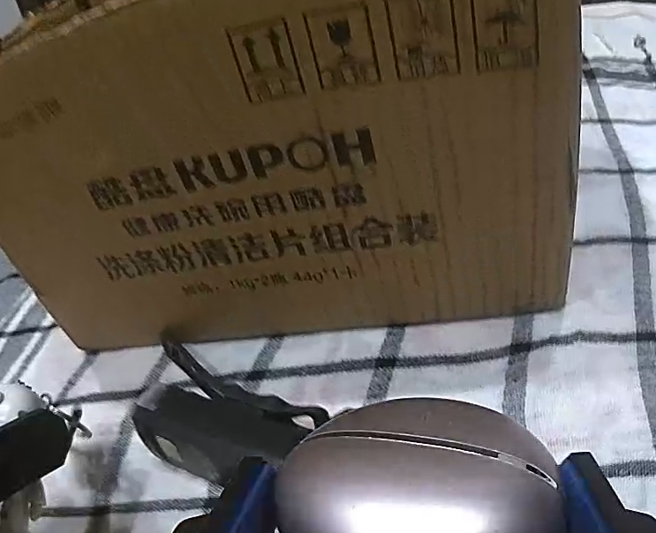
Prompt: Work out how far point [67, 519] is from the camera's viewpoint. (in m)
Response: Maybe 0.189 m.

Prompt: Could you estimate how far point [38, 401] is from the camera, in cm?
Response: Depth: 14.6 cm.

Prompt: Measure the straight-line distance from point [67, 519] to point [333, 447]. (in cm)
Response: My estimate is 15.4 cm.

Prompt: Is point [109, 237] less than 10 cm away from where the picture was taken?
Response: No

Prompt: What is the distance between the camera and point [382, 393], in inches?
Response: Around 7.8 in.

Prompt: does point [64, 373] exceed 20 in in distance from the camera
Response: No

